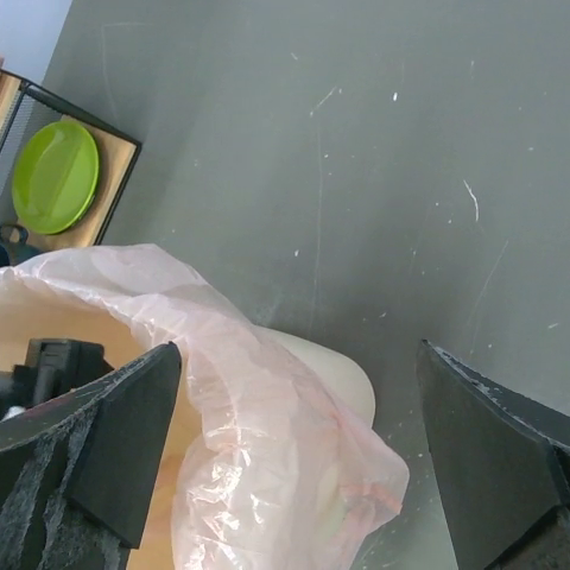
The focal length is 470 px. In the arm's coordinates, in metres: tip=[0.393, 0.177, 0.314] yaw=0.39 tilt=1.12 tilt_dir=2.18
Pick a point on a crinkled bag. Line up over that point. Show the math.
Crinkled bag: at (276, 480)
Going straight down, the gripper lands at: (431, 372)
Error right in the image ≈ -0.028 m
Error up in the image ≈ -0.049 m
Image right, in the arm's axes = (cos(yaw), sin(yaw)) = (cos(0.39), sin(0.39)) = (0.925, 0.380)
Image up, in the arm's axes = (-sin(yaw), cos(yaw)) = (-0.380, 0.925)
Move = error right * image right + error up * image up = -0.028 * (0.925, 0.380) + (-0.049) * (-0.380, 0.925) = (-0.007, -0.056) m
New position = tip + move = (0.393, 0.177) + (-0.007, -0.056) = (0.386, 0.121) m
Distance to move = sqrt((-0.007)^2 + (-0.056)^2) = 0.056 m
Lined up before the move (within 0.02 m)? 0.056 >= 0.02, so no
